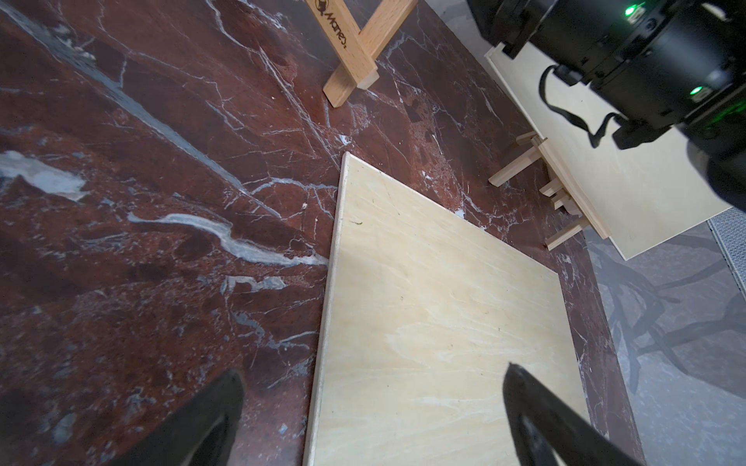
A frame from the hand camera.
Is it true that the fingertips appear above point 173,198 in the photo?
no
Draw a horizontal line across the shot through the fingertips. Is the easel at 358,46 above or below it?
above
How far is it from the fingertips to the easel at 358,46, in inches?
8.1 in
